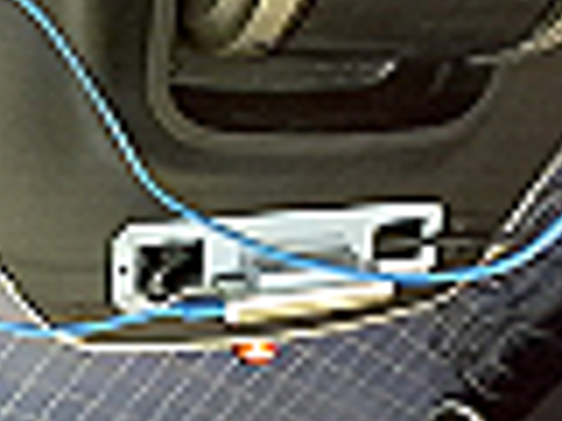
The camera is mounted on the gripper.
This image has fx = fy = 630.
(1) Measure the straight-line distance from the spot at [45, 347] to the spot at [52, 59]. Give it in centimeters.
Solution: About 53.3 cm.
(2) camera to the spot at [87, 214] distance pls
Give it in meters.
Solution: About 0.313 m.
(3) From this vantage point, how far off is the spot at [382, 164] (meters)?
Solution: About 0.398 m.
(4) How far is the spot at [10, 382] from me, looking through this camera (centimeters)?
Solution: About 72.1 cm.
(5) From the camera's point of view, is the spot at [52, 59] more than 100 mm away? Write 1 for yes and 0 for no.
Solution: 1
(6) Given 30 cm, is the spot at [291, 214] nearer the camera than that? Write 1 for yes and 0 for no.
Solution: 0
